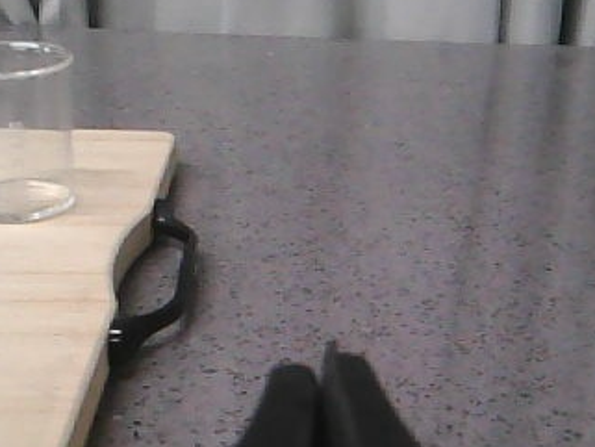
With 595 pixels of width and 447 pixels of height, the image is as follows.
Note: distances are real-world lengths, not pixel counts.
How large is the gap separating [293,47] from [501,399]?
0.473 m

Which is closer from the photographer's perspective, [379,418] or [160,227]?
[379,418]

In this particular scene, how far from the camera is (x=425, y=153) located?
1.630 feet

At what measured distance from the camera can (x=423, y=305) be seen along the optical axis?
1.115 feet

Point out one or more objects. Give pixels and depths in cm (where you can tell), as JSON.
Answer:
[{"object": "beaker", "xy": [12, 130]}, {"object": "black handle", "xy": [156, 282], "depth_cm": 35.1}]

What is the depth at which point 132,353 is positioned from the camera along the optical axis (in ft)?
0.989

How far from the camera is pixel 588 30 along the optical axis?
0.747m

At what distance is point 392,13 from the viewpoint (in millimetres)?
755

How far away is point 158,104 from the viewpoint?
56.5 cm

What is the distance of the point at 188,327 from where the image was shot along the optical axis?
1.056 ft

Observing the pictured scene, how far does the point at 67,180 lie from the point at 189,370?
0.124 m

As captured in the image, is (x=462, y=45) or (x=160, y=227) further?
(x=462, y=45)

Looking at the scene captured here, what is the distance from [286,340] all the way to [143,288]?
6.6 centimetres

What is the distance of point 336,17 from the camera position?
2.483 feet

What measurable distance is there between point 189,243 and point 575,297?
151 mm

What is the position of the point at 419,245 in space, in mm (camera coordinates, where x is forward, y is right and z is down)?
(387, 52, 9)

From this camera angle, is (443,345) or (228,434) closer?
(228,434)

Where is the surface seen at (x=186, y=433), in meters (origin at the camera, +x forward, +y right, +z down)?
(0.268, -0.032, 0.060)
